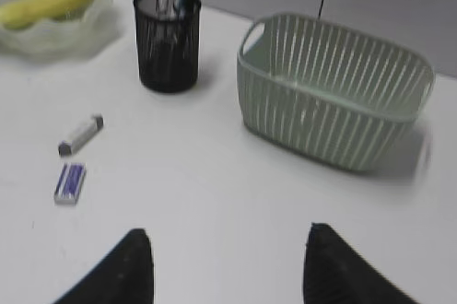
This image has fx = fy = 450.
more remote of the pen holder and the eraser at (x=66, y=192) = pen holder
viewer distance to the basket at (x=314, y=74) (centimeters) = 60
